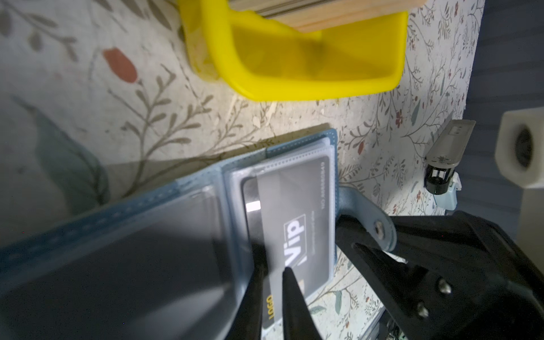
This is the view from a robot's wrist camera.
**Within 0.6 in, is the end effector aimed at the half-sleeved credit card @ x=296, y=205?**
no

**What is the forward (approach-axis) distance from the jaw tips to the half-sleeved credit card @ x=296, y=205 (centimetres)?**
about 1.9 cm

